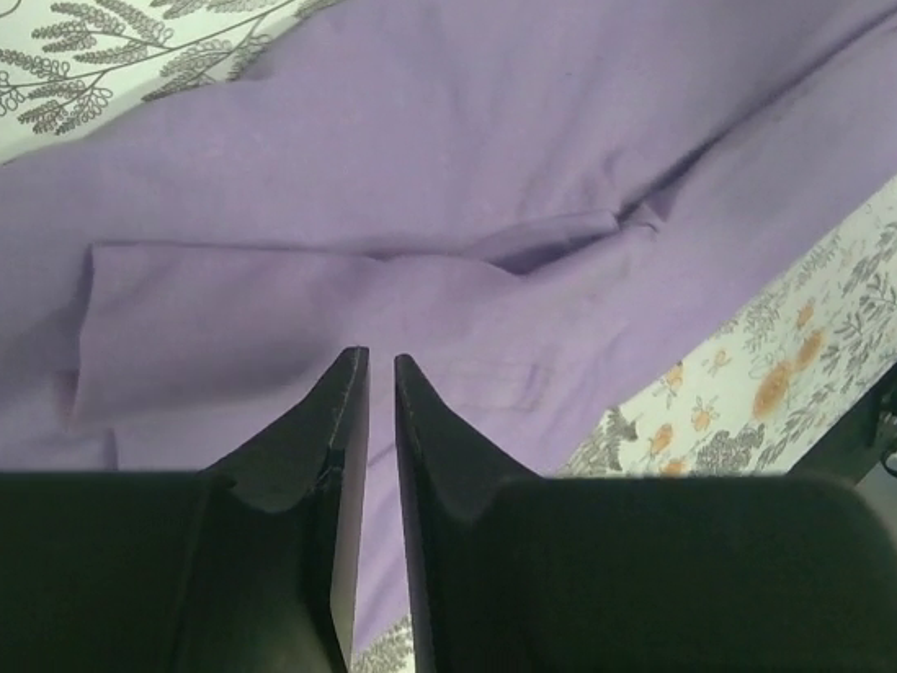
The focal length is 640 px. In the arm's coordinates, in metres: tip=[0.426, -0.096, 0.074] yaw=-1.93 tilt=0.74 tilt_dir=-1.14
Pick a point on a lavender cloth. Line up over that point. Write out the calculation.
Lavender cloth: at (520, 167)
Spot straight below the gripper: (296, 302)
Gap right in the image ≈ 0.091 m
Gap up in the image ≈ 0.028 m
Image right, in the arm's axes = (cos(yaw), sin(yaw)) = (cos(-1.93), sin(-1.93)) = (-0.352, -0.936)
Image up, in the arm's axes = (-sin(yaw), cos(yaw)) = (0.936, -0.352)
Move = gap right × image right + gap up × image up = 0.091 × (-0.352, -0.936) + 0.028 × (0.936, -0.352) = (-0.006, -0.095) m
New position = tip + move = (0.426, -0.096) + (-0.006, -0.095) = (0.420, -0.191) m
Length of the move = √((-0.006)² + (-0.095)²) = 0.095 m
Lined up before moving (within 0.02 m)? 0.095 ≥ 0.02, so no
